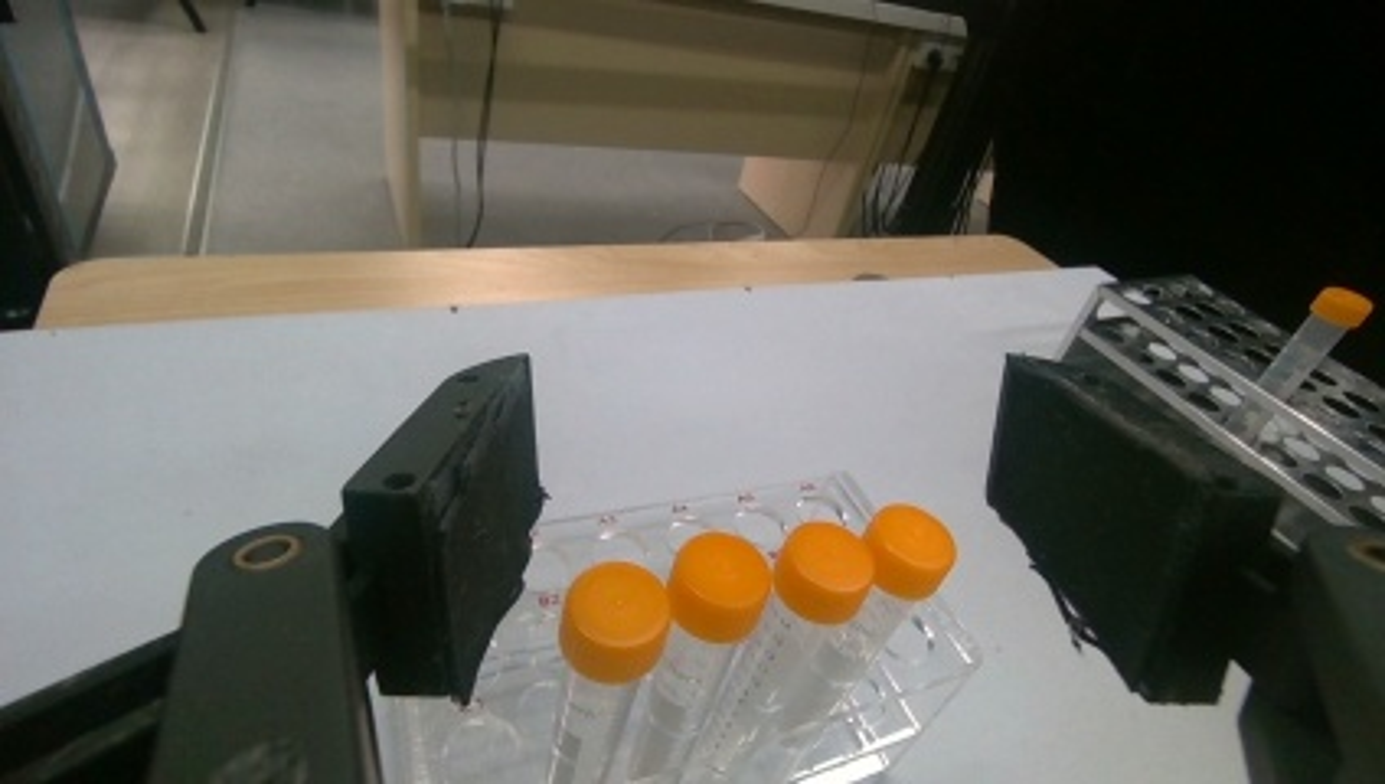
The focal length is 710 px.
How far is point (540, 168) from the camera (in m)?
2.23
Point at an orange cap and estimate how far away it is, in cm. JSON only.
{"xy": [612, 632], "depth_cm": 13.0}
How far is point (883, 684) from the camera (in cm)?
19.8
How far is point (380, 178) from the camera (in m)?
2.00
